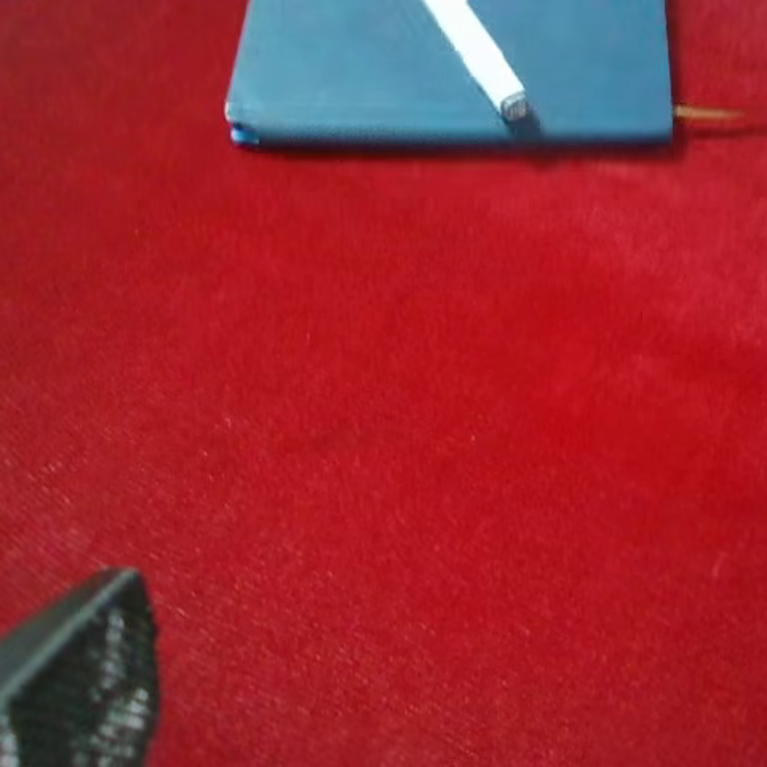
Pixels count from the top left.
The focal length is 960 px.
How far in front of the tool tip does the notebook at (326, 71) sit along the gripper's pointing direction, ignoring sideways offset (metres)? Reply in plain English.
For the fingertips to be even with the notebook at (326, 71), the arm must advance 0.399 metres.
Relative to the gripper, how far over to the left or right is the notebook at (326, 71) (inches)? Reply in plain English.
To line the gripper up with the notebook at (326, 71), it needs to move 3.2 inches left.
